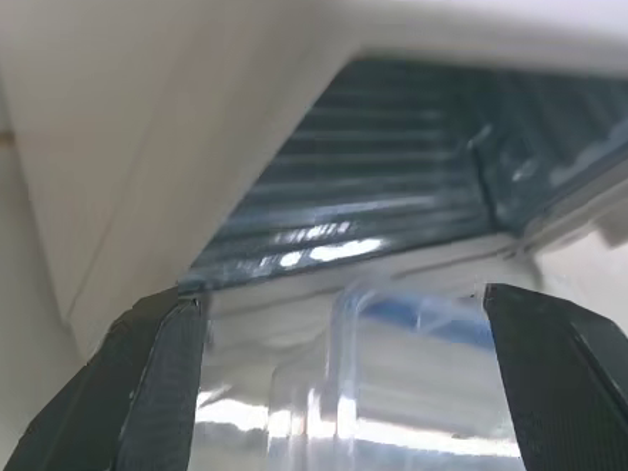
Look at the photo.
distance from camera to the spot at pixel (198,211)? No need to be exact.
10 centimetres
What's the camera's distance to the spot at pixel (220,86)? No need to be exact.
8 centimetres
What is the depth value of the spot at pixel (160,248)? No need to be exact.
11 centimetres
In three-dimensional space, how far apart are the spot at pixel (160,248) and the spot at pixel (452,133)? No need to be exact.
26 centimetres
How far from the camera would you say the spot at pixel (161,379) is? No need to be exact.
7 centimetres
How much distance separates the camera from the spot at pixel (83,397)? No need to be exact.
6 centimetres
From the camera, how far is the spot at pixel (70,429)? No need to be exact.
6 centimetres
